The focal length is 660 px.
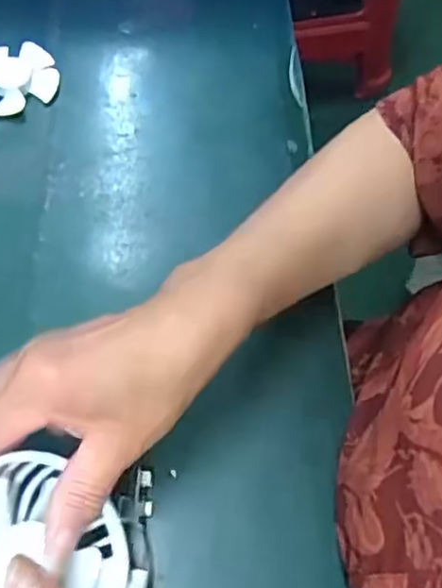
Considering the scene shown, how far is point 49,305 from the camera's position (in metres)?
0.439

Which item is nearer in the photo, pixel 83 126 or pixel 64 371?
pixel 64 371

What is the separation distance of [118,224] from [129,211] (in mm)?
13

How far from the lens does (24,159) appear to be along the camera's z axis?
18.92 inches

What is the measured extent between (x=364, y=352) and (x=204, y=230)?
0.143 meters

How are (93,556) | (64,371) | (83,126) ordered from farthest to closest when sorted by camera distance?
(83,126) > (93,556) > (64,371)

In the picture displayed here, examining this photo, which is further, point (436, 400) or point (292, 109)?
point (292, 109)

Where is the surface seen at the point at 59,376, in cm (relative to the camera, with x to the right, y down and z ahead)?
(-7.1, 3.5, 28.7)

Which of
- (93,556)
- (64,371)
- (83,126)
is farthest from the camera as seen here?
(83,126)

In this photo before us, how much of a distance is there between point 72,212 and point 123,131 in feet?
0.270

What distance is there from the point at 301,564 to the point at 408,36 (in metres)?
1.414

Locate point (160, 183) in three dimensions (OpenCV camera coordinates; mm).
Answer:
(-45, -81, 479)

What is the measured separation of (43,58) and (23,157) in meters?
0.091

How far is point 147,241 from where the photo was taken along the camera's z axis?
462mm

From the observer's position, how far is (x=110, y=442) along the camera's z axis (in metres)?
0.300

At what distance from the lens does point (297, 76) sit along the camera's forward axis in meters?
0.527

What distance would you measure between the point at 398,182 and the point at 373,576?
0.201 metres

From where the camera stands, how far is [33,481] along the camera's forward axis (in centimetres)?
32.1

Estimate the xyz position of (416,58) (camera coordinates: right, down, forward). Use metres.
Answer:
(0.458, -0.558, 1.568)

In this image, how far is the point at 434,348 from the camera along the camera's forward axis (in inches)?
11.95

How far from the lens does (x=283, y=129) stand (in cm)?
51.3

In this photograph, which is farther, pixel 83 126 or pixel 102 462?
pixel 83 126

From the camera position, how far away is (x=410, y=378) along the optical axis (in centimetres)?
31.2
